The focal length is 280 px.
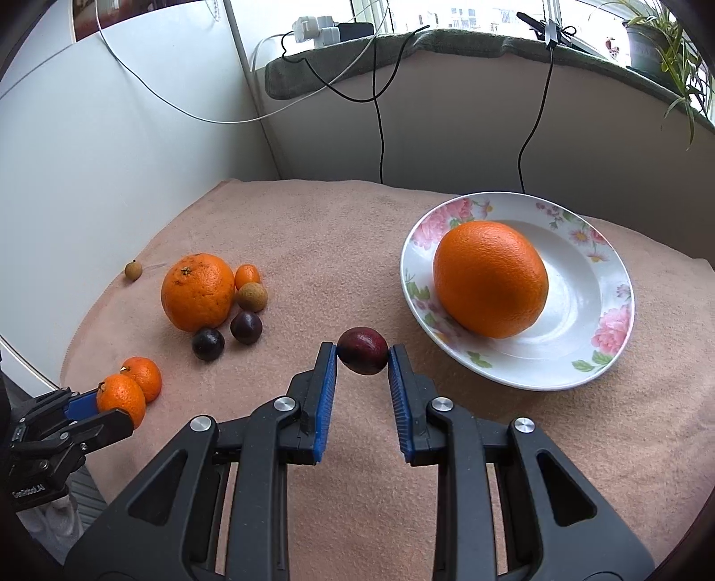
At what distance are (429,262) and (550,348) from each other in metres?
0.105

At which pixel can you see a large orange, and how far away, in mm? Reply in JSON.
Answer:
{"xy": [490, 278], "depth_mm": 128}

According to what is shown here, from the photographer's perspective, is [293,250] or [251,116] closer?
[293,250]

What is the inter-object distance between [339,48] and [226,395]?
48.0 cm

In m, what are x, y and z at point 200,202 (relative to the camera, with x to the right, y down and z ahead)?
(-0.276, -0.139, 0.408)

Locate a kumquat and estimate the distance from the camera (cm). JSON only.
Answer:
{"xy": [247, 276], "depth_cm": 23.1}

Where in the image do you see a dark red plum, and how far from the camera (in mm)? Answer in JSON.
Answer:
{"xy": [362, 350], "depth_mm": 113}

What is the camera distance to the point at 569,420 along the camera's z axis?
113 mm

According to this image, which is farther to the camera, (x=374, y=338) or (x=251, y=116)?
(x=251, y=116)

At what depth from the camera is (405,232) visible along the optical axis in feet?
0.831

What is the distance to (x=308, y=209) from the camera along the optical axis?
313mm

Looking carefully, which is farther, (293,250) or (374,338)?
(293,250)

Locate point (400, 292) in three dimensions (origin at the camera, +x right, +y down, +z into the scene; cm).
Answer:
(3.1, 0.8, 20.7)

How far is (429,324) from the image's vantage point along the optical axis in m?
0.147

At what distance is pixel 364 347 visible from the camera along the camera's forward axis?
0.113 m

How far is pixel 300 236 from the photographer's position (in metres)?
0.277

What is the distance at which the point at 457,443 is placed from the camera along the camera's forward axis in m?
0.061

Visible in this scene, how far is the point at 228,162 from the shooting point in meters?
0.455

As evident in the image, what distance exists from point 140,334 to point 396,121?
17.85 inches

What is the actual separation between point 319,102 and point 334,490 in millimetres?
519

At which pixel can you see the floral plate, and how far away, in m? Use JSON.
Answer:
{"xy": [595, 286], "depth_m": 0.151}
